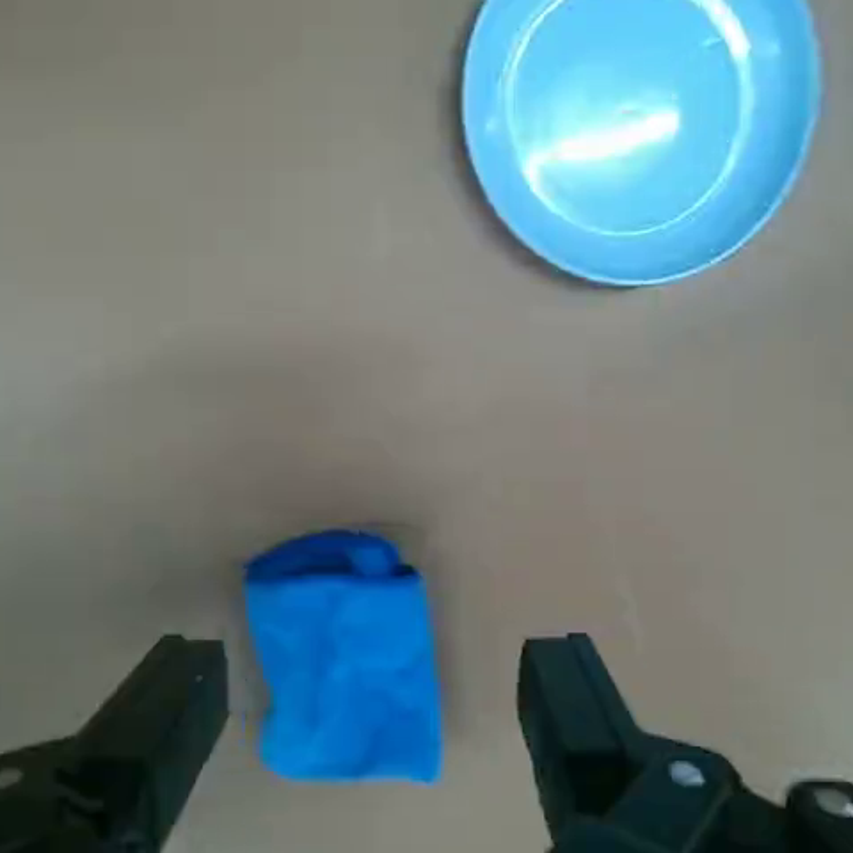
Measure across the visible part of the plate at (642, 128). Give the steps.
Real size: about 19.4 cm
Edges: (466, 143), (809, 143)
Size in pixels = 809 - 466 = 343 px
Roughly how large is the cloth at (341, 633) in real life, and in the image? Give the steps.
Real size: about 16.2 cm
Edges: (330, 532), (357, 781)
Size in pixels = sqrt((357 - 330)^2 + (781 - 532)^2) = 250 px
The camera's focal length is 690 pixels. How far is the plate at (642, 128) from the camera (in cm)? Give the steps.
Distance = focal length * real size / size in pixels = 690 * 19.4 / 343 = 39.0 cm
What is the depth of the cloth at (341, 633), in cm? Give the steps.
Distance = focal length * real size / size in pixels = 690 * 16.2 / 250 = 44.7 cm
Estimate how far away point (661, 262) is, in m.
0.398
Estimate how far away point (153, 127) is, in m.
0.375
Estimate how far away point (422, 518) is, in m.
0.434
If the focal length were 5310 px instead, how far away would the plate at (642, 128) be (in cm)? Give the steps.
Distance = focal length * real size / size in pixels = 5310 * 19.4 / 343 = 300.3 cm
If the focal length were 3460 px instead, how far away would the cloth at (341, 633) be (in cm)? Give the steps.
Distance = focal length * real size / size in pixels = 3460 * 16.2 / 250 = 224.2 cm
